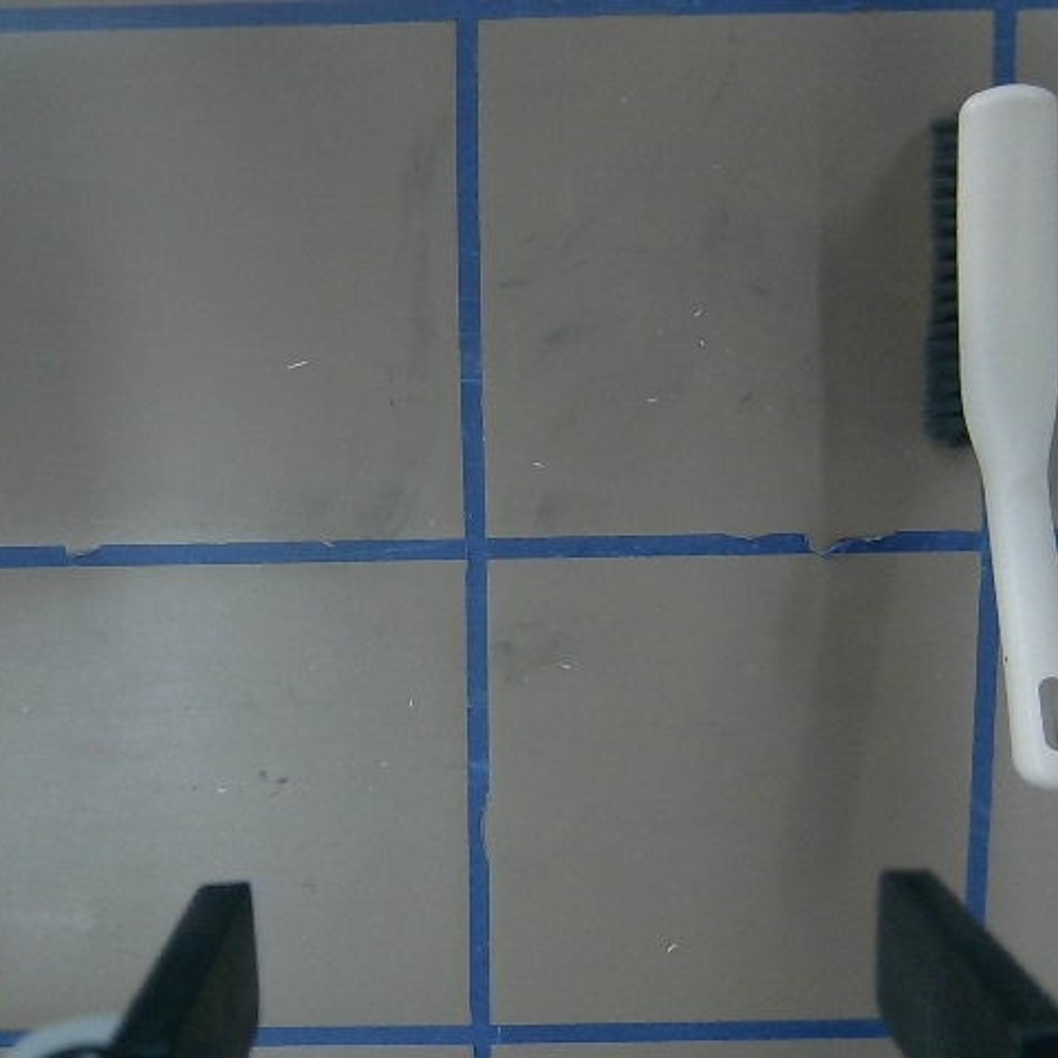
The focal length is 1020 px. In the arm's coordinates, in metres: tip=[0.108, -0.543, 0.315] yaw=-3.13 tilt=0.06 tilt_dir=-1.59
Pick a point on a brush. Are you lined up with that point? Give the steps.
Brush: at (1008, 375)
Where the gripper would land: (514, 628)
Error right in the picture ≈ 0.197 m
Error up in the picture ≈ 0.106 m
Picture right, in the arm's axes = (cos(yaw), sin(yaw)) = (cos(-3.13), sin(-3.13)) = (-1.000, -0.012)
Picture up, in the arm's axes = (-sin(yaw), cos(yaw)) = (0.012, -1.000)
Move = error right × picture right + error up × picture up = 0.197 × (-1.000, -0.012) + 0.106 × (0.012, -1.000) = (-0.196, -0.108) m
Target = tip + move = (0.108, -0.543) + (-0.196, -0.108) = (-0.088, -0.651) m
Length of the move = √((-0.196)² + (-0.108)²) = 0.224 m
Lined up (within 0.02 m)? 0.224 ≥ 0.02, so no
